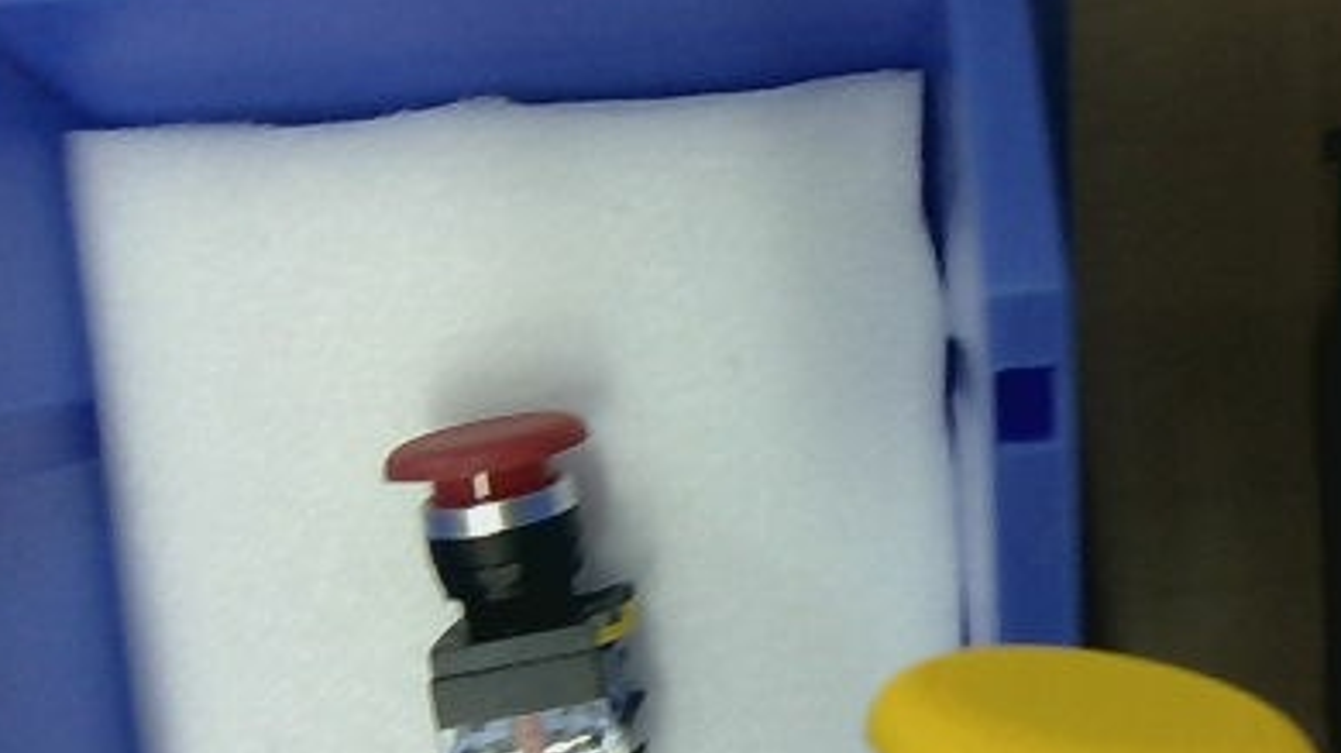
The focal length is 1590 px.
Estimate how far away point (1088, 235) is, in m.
0.348
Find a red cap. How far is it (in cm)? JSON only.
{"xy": [472, 462], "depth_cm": 28.9}
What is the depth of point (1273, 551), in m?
0.357
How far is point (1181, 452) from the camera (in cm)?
35.4
